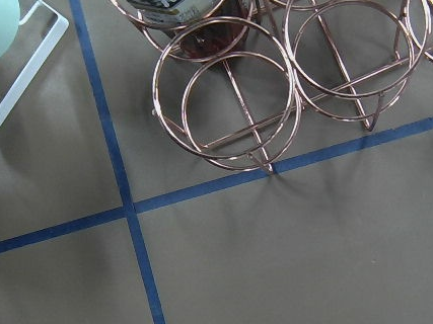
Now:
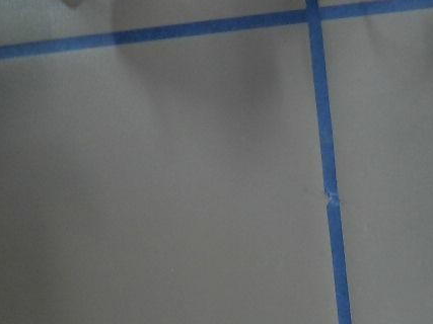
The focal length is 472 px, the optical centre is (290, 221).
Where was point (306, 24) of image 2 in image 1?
[125, 219]
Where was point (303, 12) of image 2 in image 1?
[121, 209]
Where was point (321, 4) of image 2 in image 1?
[135, 200]
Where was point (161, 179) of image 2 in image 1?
out of view
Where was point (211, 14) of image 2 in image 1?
[47, 223]
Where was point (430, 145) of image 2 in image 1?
[245, 303]
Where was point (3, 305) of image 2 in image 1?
out of view
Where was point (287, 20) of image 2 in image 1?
[109, 218]
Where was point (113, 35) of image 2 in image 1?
out of view
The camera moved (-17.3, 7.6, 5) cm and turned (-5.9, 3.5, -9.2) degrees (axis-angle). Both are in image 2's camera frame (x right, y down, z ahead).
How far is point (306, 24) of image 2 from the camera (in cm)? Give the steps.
Same point in image 1: (125, 219)
Lens distortion: small
Without the rotation = (125, 219) rotated by (5.9, -3.5, 9.2) degrees = (97, 140)
Shift in x = 97 - 306 = -209 px
Pixels from centre = 97 - 290 = -193 px
Depth = (focal length * move right - pixels from centre * move ahead) / shift = (472 * (-17.3) - (-193) * 5) / (-209) = (-8165.6 - (-965)) / (-209) = -7200.6 / (-209) = 34.5 cm
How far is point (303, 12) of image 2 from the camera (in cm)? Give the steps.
Same point in image 1: (121, 209)
Lens distortion: small
Without the rotation = (121, 209) rotated by (5.9, -3.5, 9.2) degrees = (94, 129)
Shift in x = 94 - 303 = -209 px
Pixels from centre = 94 - 290 = -196 px
Depth = (focal length * move right - pixels from centre * move ahead) / shift = (472 * (-17.3) - (-196) * 5) / (-209) = (-8165.6 - (-980)) / (-209) = -7185.6 / (-209) = 34.4 cm
